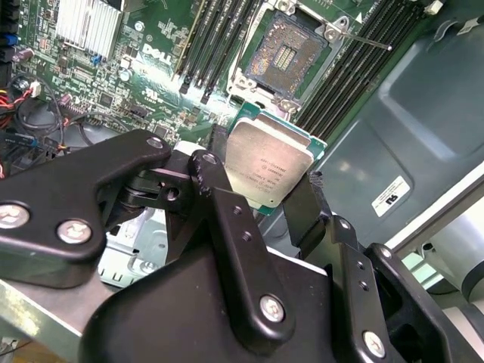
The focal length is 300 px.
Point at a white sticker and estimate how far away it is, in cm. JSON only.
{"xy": [398, 188], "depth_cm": 20.8}
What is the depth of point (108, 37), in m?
0.248
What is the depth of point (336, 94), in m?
0.279
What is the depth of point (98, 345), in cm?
4.9
